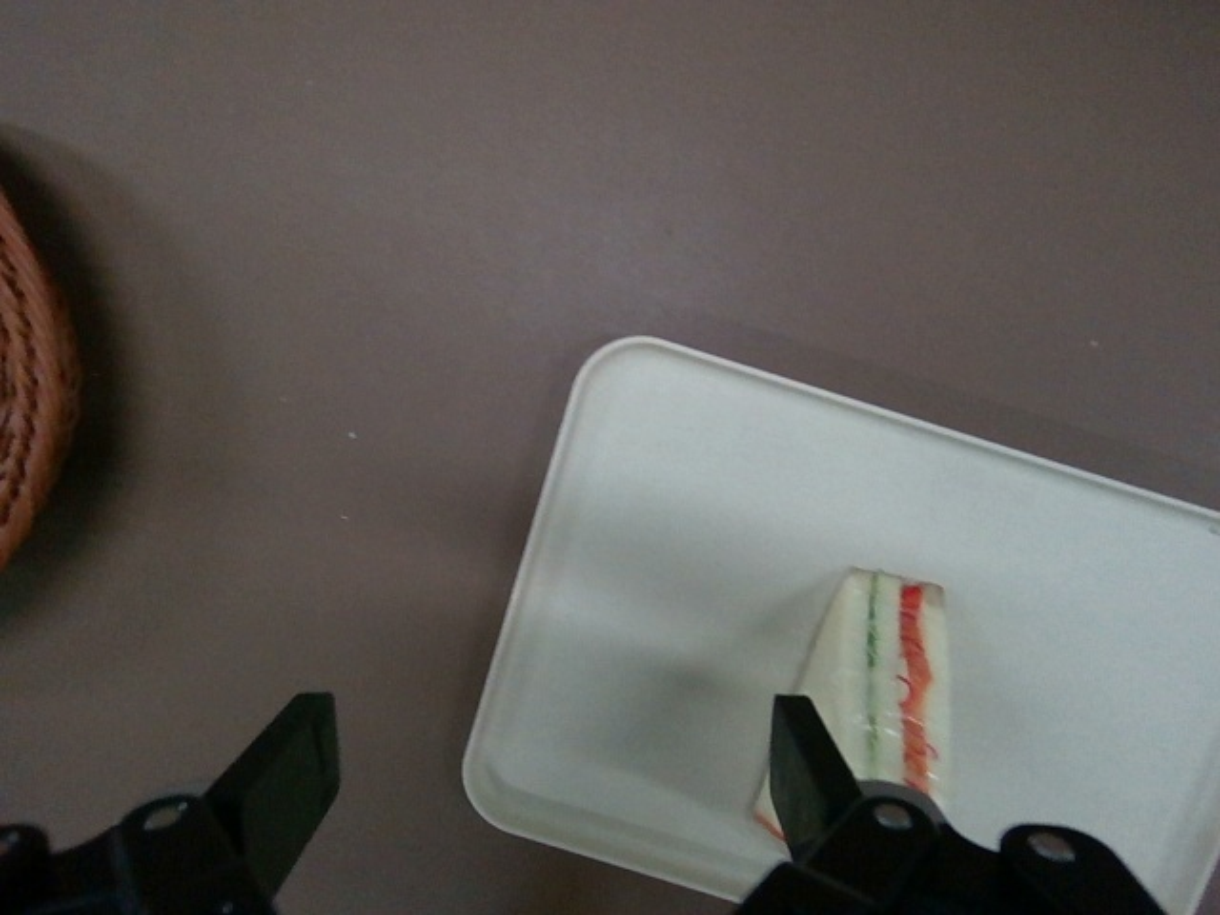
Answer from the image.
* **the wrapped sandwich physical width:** 0.070m
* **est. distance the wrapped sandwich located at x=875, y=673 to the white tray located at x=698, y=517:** 0.109m
